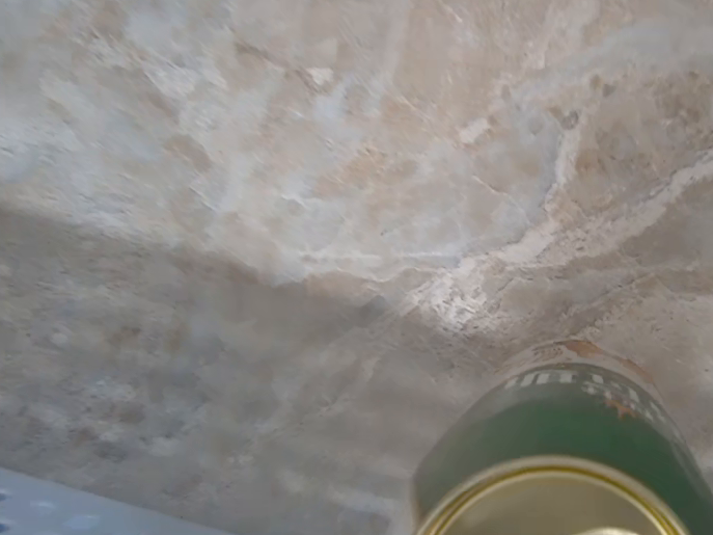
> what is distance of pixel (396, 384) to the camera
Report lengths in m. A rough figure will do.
0.24 m, roughly.
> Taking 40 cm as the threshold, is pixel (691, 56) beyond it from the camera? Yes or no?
no
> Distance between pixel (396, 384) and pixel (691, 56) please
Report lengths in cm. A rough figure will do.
Approximately 14 cm.
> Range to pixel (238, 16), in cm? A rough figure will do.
The depth is 25 cm.
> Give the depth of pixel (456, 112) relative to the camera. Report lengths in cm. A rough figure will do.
Depth: 23 cm.
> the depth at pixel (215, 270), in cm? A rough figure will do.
Its depth is about 26 cm.
